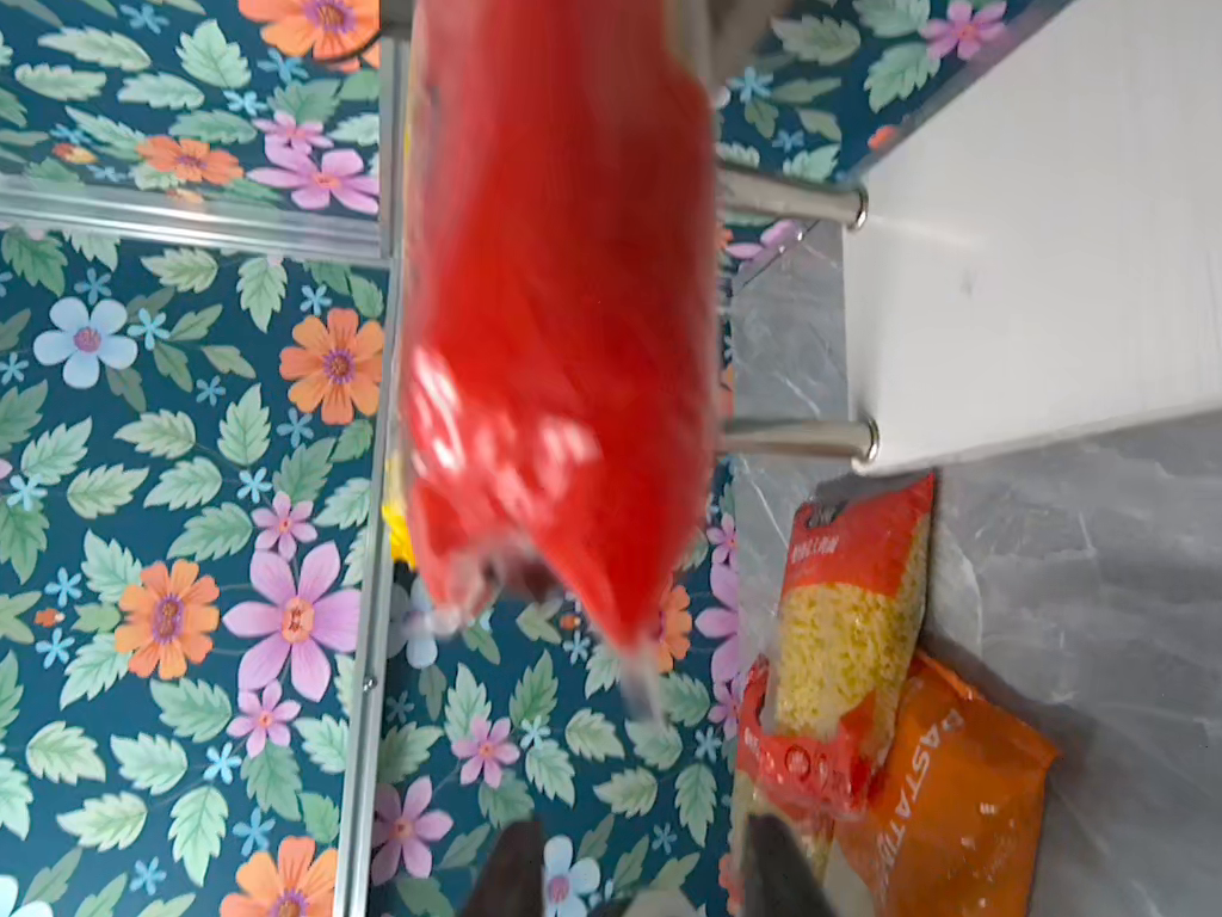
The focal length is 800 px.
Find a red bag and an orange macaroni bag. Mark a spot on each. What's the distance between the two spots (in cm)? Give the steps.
Red bag: at (562, 214), depth ≈ 6.3 cm
Orange macaroni bag: at (936, 845), depth ≈ 47.3 cm
Gap across the image ≈ 32.0 cm
Depth gap = 47.3 − 6.3 = 41.0 cm
Straight-line distance = √(gap across the image² + depth gap²) = √(32.0² + 41.0²) = 52.0 cm
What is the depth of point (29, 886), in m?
0.704
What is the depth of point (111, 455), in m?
0.789
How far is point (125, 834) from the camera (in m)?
0.733
